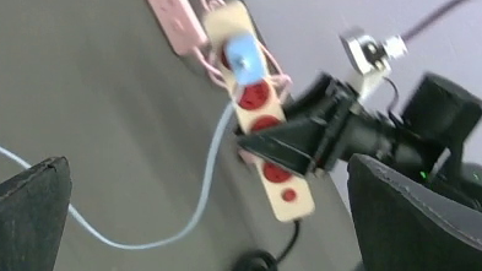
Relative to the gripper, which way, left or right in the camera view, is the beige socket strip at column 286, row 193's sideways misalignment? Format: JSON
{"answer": "right"}

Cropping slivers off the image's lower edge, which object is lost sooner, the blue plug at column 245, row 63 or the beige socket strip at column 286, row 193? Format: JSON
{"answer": "the beige socket strip"}

